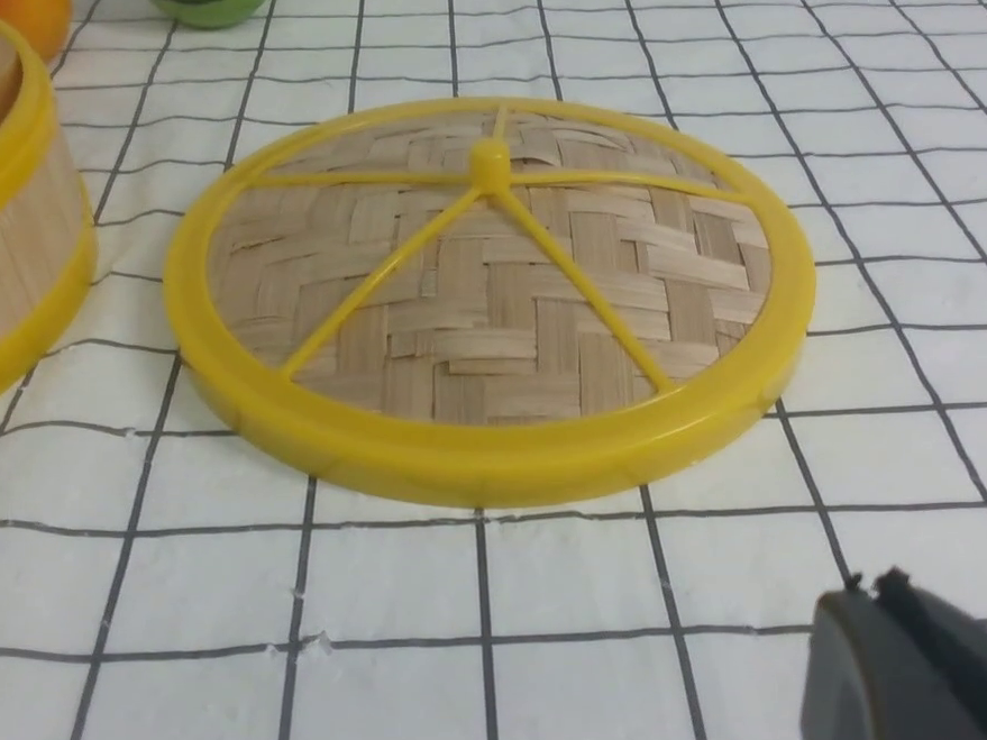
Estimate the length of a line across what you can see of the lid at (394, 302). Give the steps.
Physical span: about 21.3 cm
Endpoints: (165, 302), (813, 302)
Span in pixels = 813 - 165 = 648 px
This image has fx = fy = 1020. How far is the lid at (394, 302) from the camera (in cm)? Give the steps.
Depth = focal length * physical span / span in pixels = 1020 * 21.3 / 648 = 33.5 cm
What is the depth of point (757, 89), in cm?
47.4
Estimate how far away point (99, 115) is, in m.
0.478
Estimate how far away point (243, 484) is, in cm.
30.7
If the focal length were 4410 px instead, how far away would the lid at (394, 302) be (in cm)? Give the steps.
Depth = focal length * physical span / span in pixels = 4410 * 21.3 / 648 = 145.0 cm
